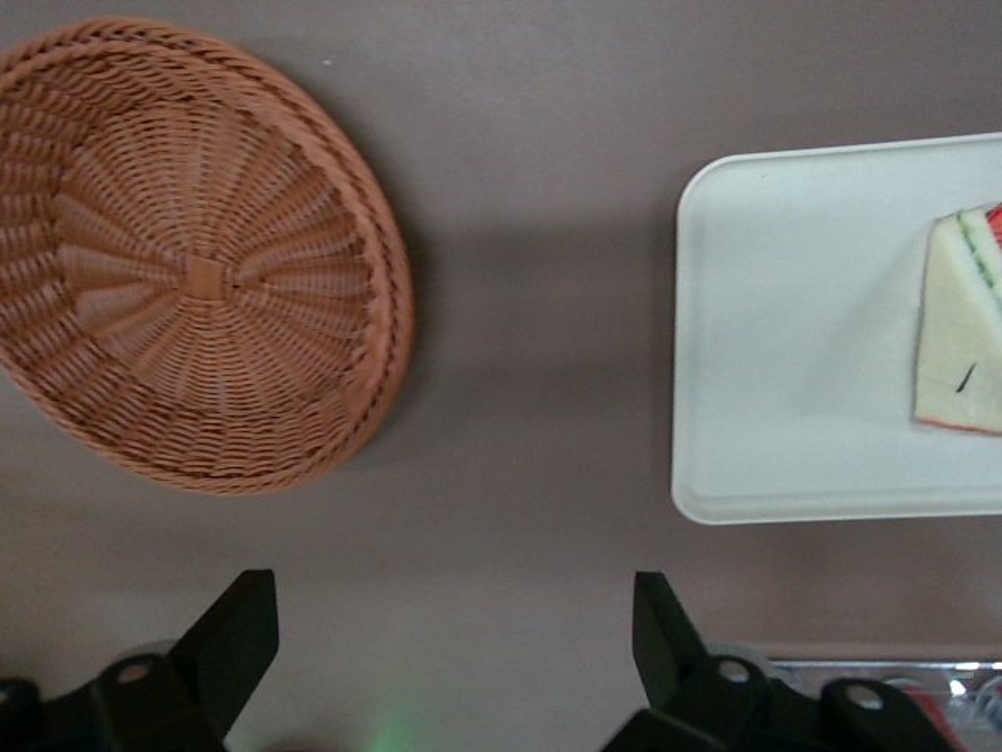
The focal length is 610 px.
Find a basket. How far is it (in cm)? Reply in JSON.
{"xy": [207, 317], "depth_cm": 42.1}
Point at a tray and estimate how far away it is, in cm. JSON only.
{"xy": [802, 243], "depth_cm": 38.3}
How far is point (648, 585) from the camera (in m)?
0.134
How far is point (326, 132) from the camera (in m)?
0.325
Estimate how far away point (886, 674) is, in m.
0.519
